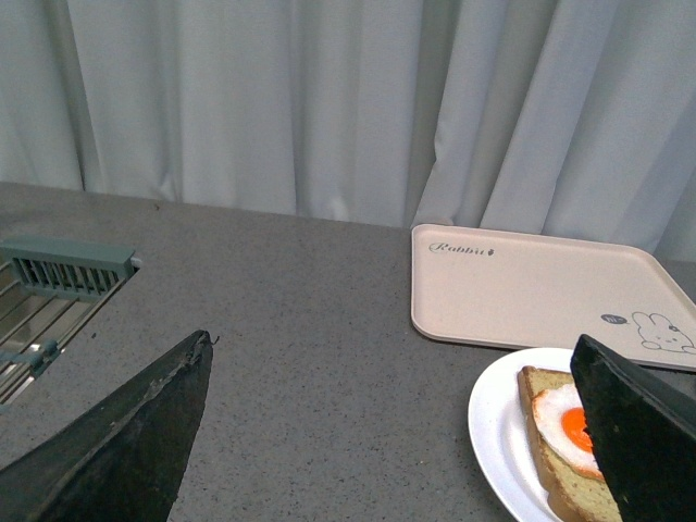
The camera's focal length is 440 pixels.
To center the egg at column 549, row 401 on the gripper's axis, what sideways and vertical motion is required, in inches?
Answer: Go 6.7 in to the right and 9.1 in down.
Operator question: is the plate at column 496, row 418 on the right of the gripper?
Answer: yep
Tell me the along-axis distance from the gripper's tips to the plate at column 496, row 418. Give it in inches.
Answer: Looks like 7.4 in.
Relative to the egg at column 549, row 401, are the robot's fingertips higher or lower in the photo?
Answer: The robot's fingertips are higher in the photo.
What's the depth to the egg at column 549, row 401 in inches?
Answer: That's 15.2 in.
